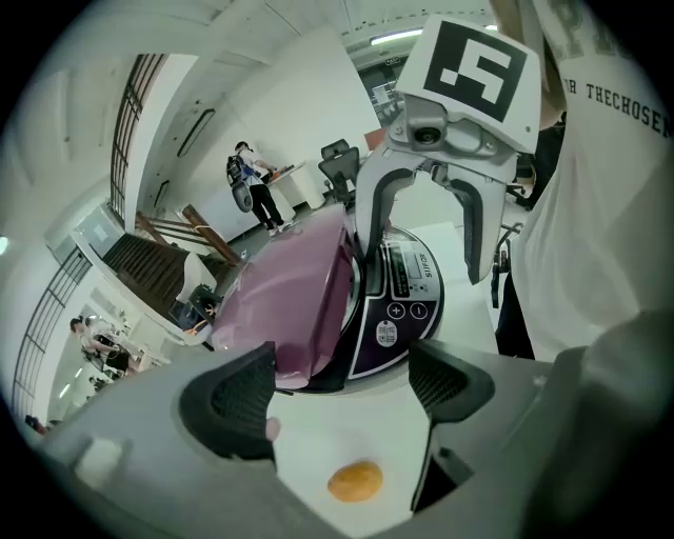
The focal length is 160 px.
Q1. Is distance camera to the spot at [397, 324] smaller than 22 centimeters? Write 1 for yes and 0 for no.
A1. 1

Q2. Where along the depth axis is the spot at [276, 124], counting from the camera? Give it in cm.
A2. Roughly 188.7 centimeters from the viewpoint.

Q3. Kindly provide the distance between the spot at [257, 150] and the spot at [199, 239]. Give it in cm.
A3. Around 191.5 centimeters.

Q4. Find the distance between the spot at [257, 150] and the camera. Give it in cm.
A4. Maybe 216.6 centimeters.

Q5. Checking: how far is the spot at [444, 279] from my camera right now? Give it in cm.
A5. Estimated at 34.1 centimeters.

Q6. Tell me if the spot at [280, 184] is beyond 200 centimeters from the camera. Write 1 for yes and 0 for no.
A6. 1

